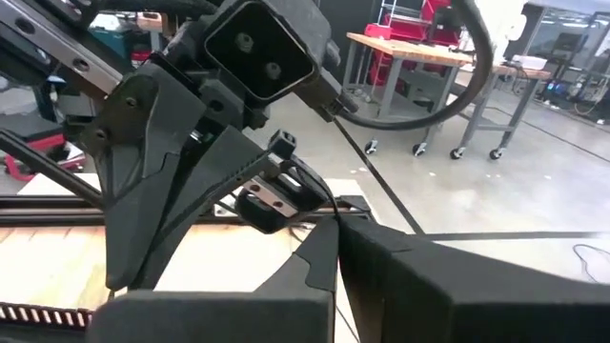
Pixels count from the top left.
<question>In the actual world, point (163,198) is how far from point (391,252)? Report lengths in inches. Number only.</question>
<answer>3.6</answer>
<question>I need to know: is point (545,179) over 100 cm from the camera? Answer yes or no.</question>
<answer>yes</answer>
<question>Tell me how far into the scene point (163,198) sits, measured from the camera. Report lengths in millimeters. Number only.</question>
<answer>118</answer>
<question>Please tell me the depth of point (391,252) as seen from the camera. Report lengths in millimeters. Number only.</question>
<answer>61</answer>
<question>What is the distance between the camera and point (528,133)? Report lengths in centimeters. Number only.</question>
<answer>444.9</answer>
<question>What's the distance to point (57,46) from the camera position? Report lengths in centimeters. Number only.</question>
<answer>12.4</answer>
